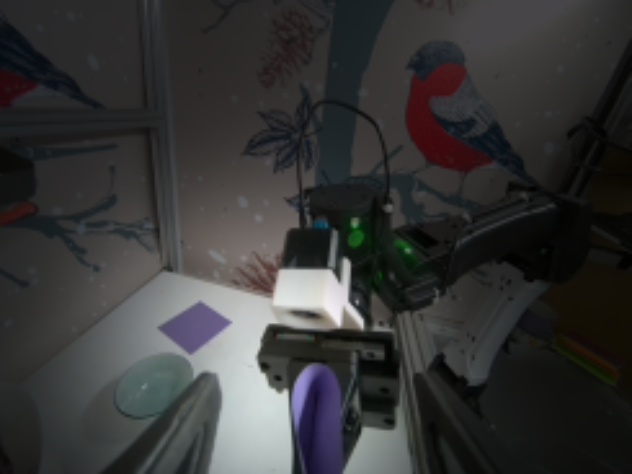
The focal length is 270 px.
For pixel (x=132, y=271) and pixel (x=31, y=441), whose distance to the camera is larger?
pixel (x=132, y=271)

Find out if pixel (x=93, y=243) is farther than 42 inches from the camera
no

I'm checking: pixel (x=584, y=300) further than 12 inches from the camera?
yes

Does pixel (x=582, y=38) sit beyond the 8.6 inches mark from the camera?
yes

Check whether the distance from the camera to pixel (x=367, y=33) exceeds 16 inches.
yes

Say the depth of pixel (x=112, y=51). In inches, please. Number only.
22.3

